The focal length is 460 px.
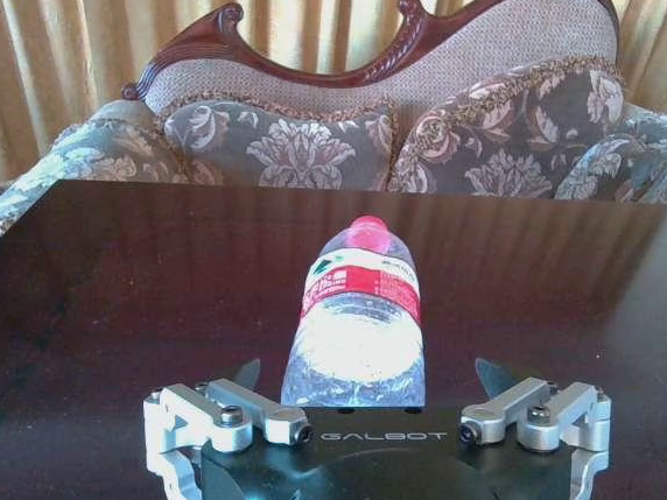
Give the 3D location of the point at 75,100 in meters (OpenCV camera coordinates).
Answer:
(-1.112, -0.643, 2.012)

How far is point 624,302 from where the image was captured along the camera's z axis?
1.153ft

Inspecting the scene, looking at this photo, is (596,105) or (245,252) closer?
(245,252)

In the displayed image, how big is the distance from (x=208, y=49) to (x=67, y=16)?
0.83 meters

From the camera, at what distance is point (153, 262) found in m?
0.35

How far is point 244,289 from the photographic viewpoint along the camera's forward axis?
1.082 feet

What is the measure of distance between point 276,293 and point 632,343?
0.25m

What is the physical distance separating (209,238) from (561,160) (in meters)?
1.38

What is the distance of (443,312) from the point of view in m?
0.32

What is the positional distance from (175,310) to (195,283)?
0.03 meters

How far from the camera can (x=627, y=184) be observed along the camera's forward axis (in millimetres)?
1175

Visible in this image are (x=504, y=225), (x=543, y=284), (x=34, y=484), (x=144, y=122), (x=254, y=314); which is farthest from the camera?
(x=144, y=122)

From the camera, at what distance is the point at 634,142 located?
1278mm

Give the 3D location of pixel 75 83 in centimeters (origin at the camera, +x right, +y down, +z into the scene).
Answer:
(-109.5, -70.7, 198.2)

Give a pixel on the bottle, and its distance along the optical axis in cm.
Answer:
(356,324), 21.4 cm

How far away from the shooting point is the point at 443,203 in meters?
0.48

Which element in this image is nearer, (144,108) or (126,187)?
(126,187)

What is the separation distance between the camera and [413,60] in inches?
61.62
